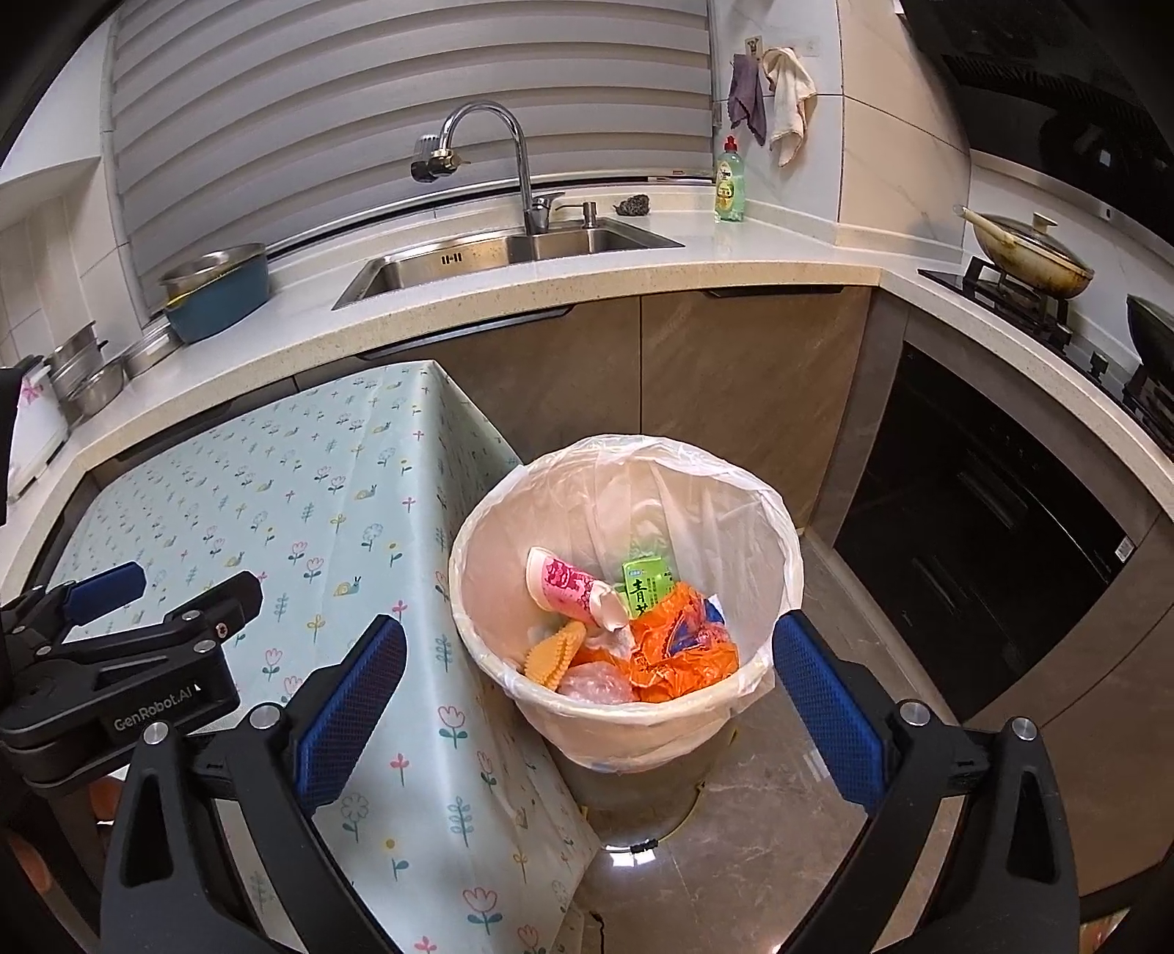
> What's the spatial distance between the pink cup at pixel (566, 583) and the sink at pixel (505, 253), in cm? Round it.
approx 83 centimetres
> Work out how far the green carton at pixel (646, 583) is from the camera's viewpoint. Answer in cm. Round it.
44 centimetres from the camera.
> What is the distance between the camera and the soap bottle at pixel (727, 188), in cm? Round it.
Approximately 86 centimetres.
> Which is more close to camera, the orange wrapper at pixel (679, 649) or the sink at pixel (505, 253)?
The orange wrapper, I think.
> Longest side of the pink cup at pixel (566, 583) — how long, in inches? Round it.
4 inches or so.
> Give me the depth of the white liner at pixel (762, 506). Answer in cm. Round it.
It's roughly 33 centimetres from the lens.
